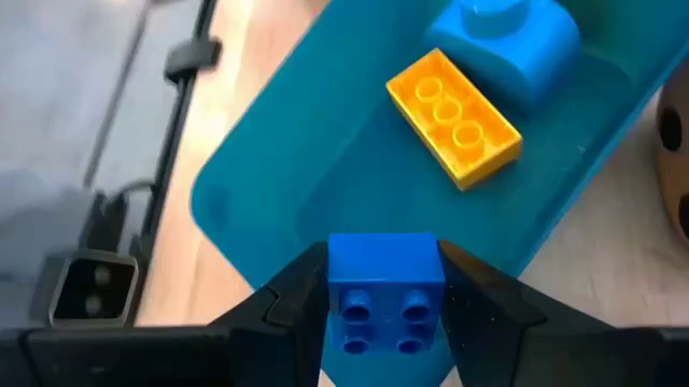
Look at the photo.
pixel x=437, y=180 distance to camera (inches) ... 6.1
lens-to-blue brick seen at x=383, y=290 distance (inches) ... 3.5
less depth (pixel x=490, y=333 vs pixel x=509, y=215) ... pixel x=490, y=333
